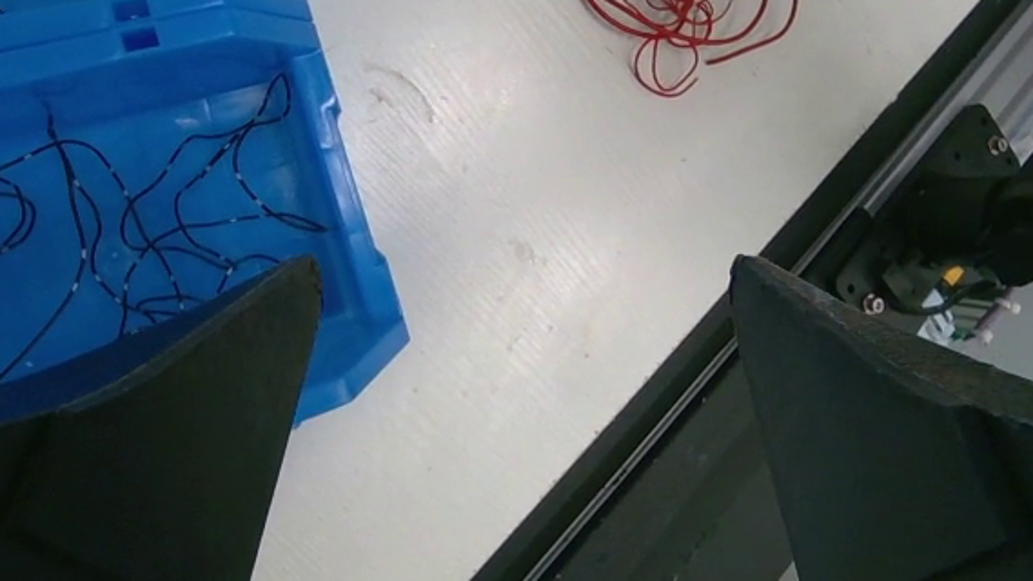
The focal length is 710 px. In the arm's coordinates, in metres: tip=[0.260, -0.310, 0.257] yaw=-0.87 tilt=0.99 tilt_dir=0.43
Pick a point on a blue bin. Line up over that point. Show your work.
Blue bin: at (173, 51)
Spot straight below the gripper: (369, 245)
Offset right in the picture ≈ -0.078 m
Offset up in the picture ≈ 0.070 m
Picture right, in the arm's axes = (cos(yaw), sin(yaw)) = (cos(-0.87), sin(-0.87)) = (0.645, -0.764)
Picture up, in the arm's axes = (-sin(yaw), cos(yaw)) = (0.764, 0.645)
Move = offset right * picture right + offset up * picture up = -0.078 * (0.645, -0.764) + 0.070 * (0.764, 0.645) = (0.003, 0.105) m
Goal = tip + move = (0.260, -0.310) + (0.003, 0.105) = (0.263, -0.205) m
Distance to move = sqrt(0.003^2 + 0.105^2) = 0.105 m
Already lined up (within 0.02 m)? 0.105 >= 0.02, so no
